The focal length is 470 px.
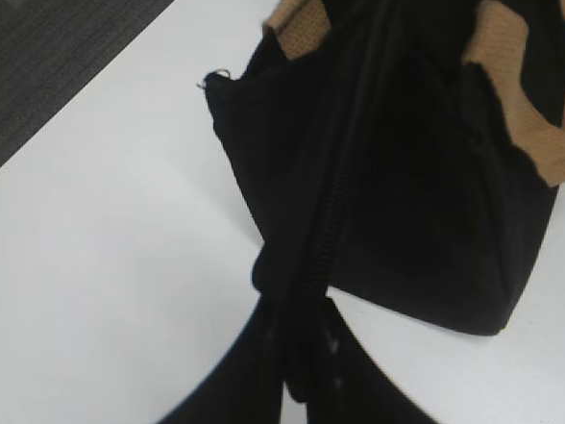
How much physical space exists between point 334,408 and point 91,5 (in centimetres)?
144.4

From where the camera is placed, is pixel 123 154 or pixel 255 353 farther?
pixel 123 154

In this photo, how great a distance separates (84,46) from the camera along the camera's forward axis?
4.013ft

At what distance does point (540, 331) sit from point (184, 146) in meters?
0.26

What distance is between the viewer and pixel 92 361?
0.31 m

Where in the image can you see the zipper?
(339,210)

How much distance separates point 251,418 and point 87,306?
291 mm

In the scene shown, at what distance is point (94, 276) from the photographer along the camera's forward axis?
335 mm

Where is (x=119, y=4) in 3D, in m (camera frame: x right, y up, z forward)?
(-0.432, 0.551, 1.261)

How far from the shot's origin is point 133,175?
35.6 centimetres

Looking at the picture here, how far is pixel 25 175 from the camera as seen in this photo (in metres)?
0.38

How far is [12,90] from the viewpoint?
4.036ft

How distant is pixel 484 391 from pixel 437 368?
0.03 meters

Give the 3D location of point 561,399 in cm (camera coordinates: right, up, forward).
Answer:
(14.0, -9.4, 23.8)

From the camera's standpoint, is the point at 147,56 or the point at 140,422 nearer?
the point at 140,422

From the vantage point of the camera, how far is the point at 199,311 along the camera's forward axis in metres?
0.31

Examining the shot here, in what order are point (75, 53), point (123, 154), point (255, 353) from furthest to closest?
point (75, 53) > point (123, 154) > point (255, 353)

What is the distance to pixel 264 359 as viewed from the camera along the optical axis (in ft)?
0.29
